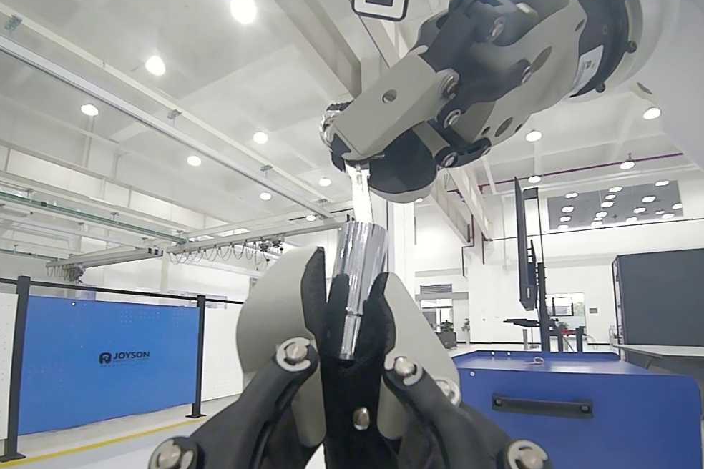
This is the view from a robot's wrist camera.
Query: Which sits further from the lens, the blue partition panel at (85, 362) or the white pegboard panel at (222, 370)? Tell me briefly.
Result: My answer is the white pegboard panel.
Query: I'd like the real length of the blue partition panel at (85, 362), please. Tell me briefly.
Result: Looks like 132.1 centimetres.
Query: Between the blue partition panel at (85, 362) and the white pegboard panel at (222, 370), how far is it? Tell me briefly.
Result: Looks like 131.1 centimetres.
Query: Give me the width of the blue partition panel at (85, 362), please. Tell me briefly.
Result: Around 92.8 centimetres, I'd say.
